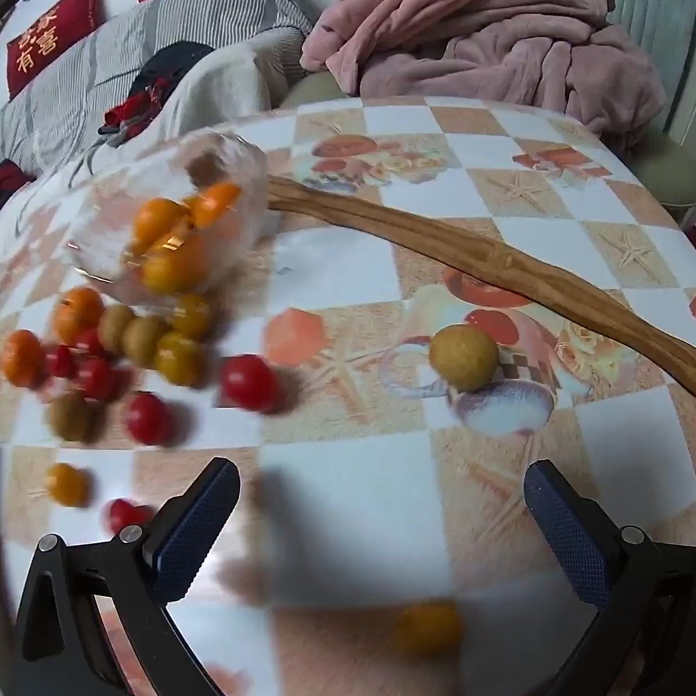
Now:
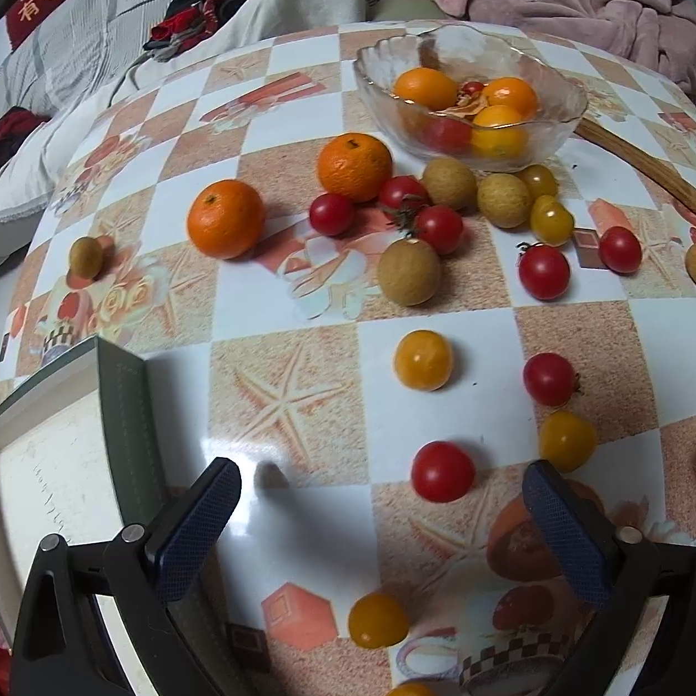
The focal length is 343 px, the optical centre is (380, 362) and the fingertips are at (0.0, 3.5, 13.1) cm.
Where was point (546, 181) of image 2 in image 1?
[190, 313]
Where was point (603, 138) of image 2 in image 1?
[355, 216]
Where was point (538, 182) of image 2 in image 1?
[181, 316]
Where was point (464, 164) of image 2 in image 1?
[134, 306]
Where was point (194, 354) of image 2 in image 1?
[7, 450]
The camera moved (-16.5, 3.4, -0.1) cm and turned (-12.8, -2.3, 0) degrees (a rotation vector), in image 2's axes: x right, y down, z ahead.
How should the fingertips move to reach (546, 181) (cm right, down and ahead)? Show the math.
In image 1: (190, 313)
Lens distortion: too large to triangulate
Depth ≈ 13.6 cm
Right of the camera ≈ 8.1 cm
Down from the camera ≈ -8.8 cm
From the fingertips = (right, down, depth) - fingertips = (8.1, -8.8, 13.6) - (0.0, 3.5, 13.1) = (8.1, -12.3, 0.5) cm
If I closed now, would that point be between the fingertips? no
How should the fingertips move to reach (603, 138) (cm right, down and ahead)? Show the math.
In image 1: (355, 216)
Lens distortion: too large to triangulate
Depth ≈ 16.2 cm
Right of the camera ≈ 15.5 cm
Down from the camera ≈ -15.6 cm
From the fingertips = (right, down, depth) - fingertips = (15.5, -15.6, 16.2) - (0.0, 3.5, 13.1) = (15.5, -19.1, 3.1) cm
If I closed now, would that point be between the fingertips? no
